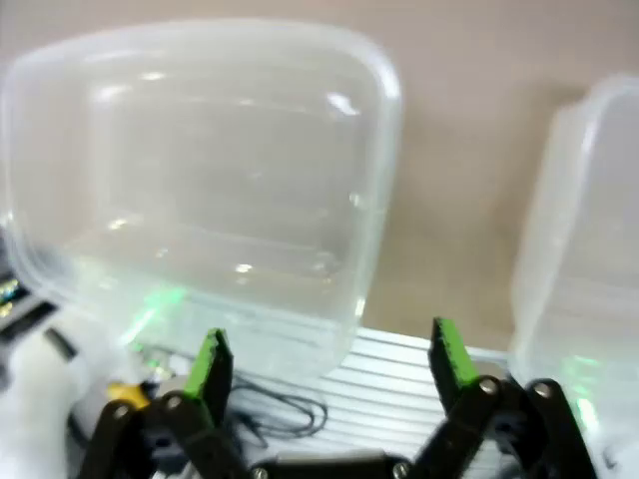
> Report the point-to-point distance between the aluminium rail at (419, 384) and the spot at pixel (368, 173). Answer in mm.
369
> Camera-to-aluminium rail at (419, 384) range? Answer in mm.
499
> What's the 3D distance the spot at pixel (145, 138) to the spot at pixel (317, 237)? Answer in mm.
181
> Checking: how far is the spot at pixel (368, 173) from my camera right now? Answer in mm.
263
